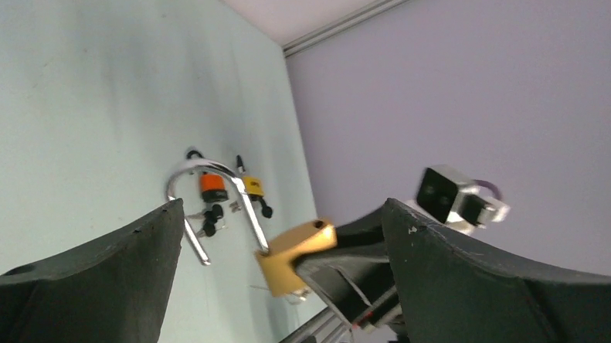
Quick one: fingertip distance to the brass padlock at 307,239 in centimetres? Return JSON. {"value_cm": 8}
